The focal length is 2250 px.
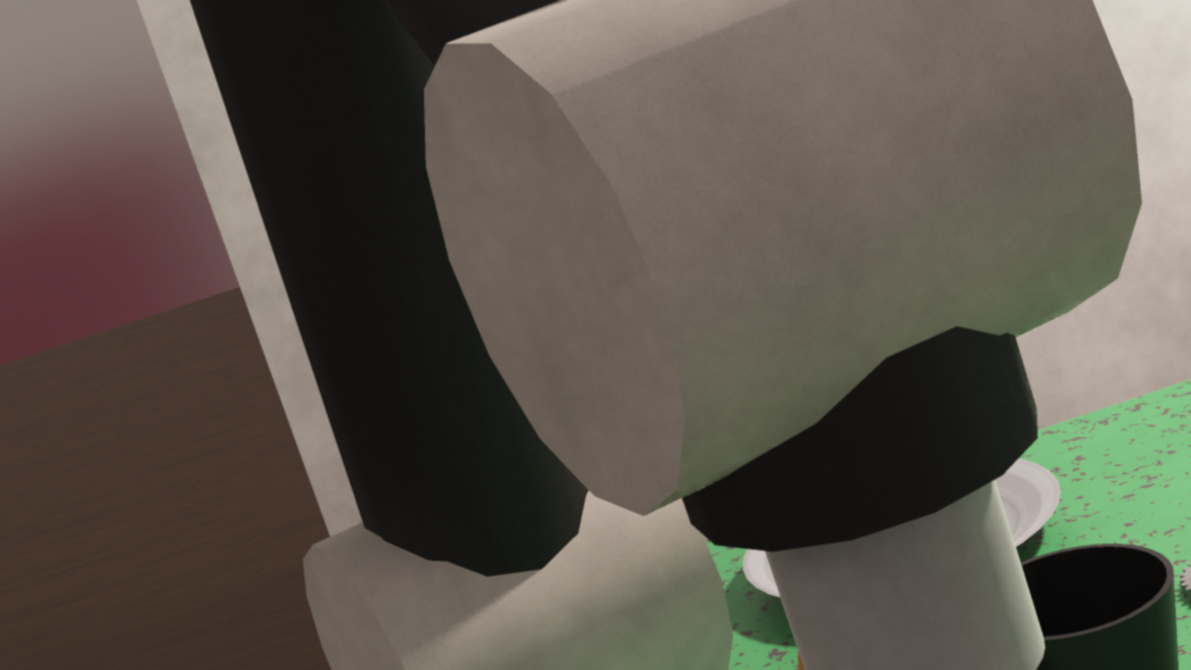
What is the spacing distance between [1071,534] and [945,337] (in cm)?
78.2

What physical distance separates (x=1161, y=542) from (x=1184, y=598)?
71mm

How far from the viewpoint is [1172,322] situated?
67.48 inches

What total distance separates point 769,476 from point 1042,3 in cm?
11.5

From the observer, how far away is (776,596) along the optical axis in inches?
47.83

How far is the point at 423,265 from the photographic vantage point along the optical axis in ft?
2.400

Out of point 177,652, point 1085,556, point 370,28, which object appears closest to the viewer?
point 370,28

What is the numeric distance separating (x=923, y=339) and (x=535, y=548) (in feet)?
1.044

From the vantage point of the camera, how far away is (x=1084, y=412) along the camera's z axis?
67.86 inches

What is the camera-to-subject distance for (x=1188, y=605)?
43.60 inches

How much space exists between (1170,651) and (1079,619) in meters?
0.066

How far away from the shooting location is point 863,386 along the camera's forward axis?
1.543 feet

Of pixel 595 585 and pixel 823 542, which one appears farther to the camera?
pixel 595 585

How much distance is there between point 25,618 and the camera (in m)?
3.688

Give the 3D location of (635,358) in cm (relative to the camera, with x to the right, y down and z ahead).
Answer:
(0.8, 0.5, 45.1)

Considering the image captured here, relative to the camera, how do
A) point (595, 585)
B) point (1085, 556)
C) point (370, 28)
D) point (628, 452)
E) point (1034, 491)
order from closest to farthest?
1. point (628, 452)
2. point (370, 28)
3. point (595, 585)
4. point (1085, 556)
5. point (1034, 491)

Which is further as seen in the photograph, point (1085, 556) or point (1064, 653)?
point (1085, 556)

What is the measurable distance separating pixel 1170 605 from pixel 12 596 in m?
3.134

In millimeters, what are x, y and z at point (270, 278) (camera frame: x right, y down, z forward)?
(-235, -41, 1626)

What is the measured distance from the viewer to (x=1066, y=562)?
40.27 inches

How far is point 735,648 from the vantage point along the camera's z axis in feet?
3.997

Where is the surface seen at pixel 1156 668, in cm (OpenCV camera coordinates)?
(23.9, 14.2, 95.9)

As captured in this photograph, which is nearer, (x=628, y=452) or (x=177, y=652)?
(x=628, y=452)
